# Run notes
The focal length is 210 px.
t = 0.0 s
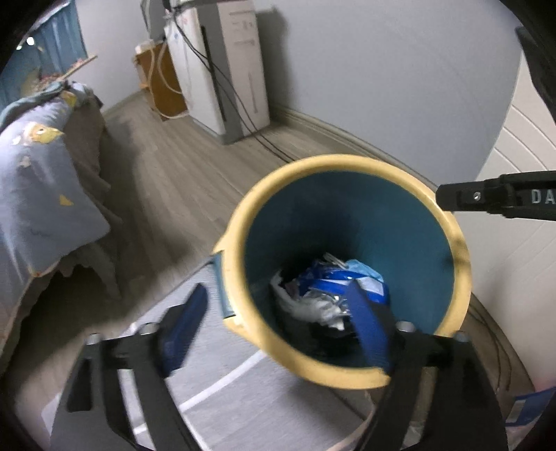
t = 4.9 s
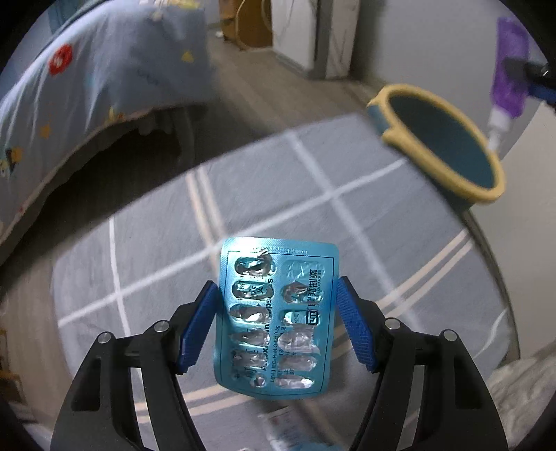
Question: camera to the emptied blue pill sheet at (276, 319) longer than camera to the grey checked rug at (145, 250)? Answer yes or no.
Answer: no

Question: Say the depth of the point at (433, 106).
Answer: 28.8 centimetres

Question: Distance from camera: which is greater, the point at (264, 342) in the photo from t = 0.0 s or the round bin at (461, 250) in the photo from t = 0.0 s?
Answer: the round bin at (461, 250) in the photo from t = 0.0 s

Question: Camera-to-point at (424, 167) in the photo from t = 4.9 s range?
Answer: 20.7 centimetres

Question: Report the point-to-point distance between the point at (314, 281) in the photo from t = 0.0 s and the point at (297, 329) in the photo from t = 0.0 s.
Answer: 7.9 centimetres

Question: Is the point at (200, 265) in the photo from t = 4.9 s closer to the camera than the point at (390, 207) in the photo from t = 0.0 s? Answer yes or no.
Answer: yes

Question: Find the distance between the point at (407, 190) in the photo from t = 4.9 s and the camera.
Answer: 21.1 centimetres

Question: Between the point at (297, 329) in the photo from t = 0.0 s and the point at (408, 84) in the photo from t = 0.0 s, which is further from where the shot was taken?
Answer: the point at (408, 84) in the photo from t = 0.0 s

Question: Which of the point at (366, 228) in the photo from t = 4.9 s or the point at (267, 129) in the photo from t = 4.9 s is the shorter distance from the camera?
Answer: the point at (366, 228) in the photo from t = 4.9 s

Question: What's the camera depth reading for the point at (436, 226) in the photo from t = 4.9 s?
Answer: 19.1 centimetres

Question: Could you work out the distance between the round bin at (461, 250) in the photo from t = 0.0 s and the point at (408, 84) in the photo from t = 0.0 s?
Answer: 43.9 centimetres

